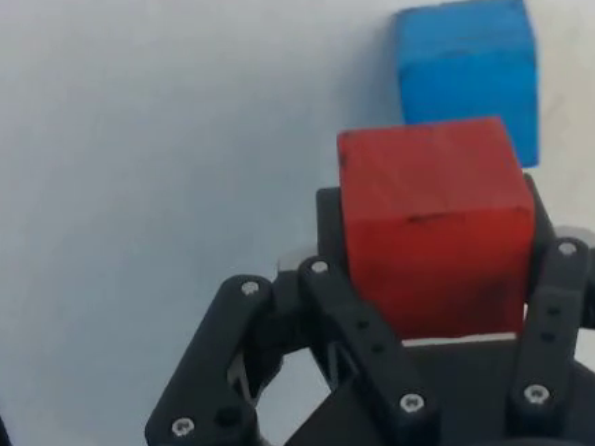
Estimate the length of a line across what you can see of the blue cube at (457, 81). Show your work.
Physical span: about 4.9 cm
Edge pixels: (398, 82), (538, 80)
Span in the image = sqrt((538 - 398)^2 + (82 - 80)^2) = 140 px
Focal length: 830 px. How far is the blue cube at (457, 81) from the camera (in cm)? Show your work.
Distance from the camera = focal length * physical span / span in the image = 830 * 4.9 / 140 = 29.1 cm
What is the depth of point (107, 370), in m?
0.483
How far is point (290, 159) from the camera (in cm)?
38.3
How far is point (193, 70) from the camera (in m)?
0.358
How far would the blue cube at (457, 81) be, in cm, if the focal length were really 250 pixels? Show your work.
Distance from the camera = focal length * physical span / span in the image = 250 * 4.9 / 140 = 8.8 cm
